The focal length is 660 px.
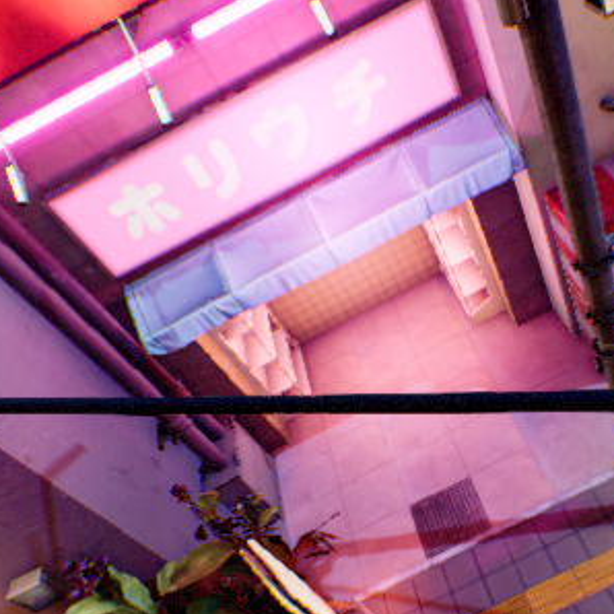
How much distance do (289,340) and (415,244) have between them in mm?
2384

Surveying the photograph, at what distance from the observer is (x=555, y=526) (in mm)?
6034

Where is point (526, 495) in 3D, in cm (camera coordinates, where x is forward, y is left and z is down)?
(647, -230, 197)

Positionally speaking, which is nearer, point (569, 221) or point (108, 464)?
point (569, 221)

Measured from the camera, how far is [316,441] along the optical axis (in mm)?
8652

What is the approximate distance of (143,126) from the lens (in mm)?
6475

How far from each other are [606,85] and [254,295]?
3846 millimetres

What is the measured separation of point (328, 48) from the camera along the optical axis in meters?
6.16

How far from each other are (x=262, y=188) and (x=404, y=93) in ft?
5.19

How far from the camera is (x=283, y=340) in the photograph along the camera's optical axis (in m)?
9.77

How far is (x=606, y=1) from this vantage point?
1262 mm

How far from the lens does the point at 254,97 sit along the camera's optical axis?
20.7 feet

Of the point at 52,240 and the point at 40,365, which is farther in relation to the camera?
the point at 52,240

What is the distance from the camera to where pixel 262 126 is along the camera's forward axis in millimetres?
6448

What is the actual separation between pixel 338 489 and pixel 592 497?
10.1 ft

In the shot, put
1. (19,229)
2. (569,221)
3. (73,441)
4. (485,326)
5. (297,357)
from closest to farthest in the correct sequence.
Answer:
(569,221), (73,441), (19,229), (485,326), (297,357)

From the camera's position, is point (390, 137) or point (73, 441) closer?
point (73, 441)

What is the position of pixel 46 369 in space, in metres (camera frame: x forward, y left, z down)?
(6.22, 2.15, 0.60)

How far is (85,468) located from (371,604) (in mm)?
3038

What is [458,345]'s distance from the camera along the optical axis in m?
8.66

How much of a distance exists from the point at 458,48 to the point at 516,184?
1.56 m

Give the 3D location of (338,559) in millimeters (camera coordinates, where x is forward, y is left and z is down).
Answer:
(7102, -338, 2818)

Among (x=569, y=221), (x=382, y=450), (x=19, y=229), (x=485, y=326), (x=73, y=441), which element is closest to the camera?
(x=569, y=221)
